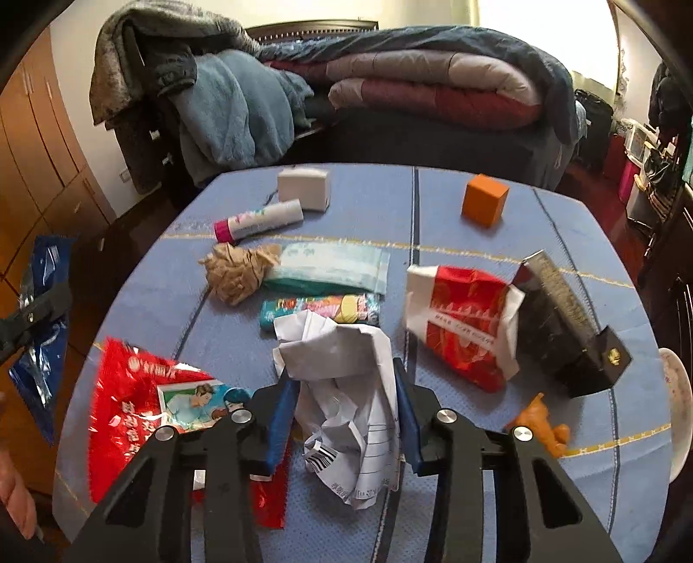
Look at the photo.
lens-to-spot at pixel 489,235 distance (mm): 214
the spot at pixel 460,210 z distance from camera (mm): 240
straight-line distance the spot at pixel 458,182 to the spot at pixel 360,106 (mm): 472
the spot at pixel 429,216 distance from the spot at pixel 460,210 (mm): 37
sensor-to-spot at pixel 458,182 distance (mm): 275
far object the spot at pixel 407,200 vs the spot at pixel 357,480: spot at pixel 407,200
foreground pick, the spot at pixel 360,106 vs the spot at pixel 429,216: spot at pixel 429,216
